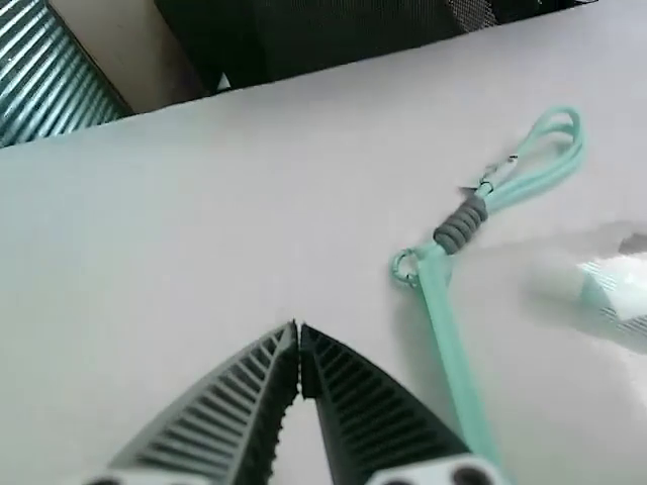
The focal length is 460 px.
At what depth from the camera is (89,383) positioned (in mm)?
259

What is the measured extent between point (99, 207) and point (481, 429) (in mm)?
318

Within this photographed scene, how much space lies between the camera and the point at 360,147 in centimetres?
33.0

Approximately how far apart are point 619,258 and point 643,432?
0.295ft

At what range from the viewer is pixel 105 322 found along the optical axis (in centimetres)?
28.5

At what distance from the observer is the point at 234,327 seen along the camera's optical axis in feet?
0.846

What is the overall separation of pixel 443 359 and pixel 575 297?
72 millimetres

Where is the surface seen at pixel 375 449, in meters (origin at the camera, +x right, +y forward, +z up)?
(0.010, 0.087, -0.039)

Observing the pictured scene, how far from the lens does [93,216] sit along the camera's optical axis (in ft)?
1.180

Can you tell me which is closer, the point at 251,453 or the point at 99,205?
the point at 251,453

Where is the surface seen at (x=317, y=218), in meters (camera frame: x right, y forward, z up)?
(-0.004, 0.294, 0.017)

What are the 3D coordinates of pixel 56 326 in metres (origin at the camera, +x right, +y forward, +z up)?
(-0.172, 0.294, -0.053)

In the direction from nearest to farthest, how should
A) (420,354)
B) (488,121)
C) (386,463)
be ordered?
(386,463), (420,354), (488,121)

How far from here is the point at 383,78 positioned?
1.243 ft

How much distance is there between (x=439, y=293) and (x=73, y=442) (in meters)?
0.206

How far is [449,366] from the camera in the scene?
212 mm

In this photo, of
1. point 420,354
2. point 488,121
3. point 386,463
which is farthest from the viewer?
point 488,121

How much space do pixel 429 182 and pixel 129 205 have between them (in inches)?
8.97

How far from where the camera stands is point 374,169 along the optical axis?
0.311 meters

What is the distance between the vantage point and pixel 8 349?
0.293 metres

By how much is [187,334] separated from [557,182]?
233 mm

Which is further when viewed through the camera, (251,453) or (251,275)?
(251,275)

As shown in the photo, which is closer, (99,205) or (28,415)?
(28,415)
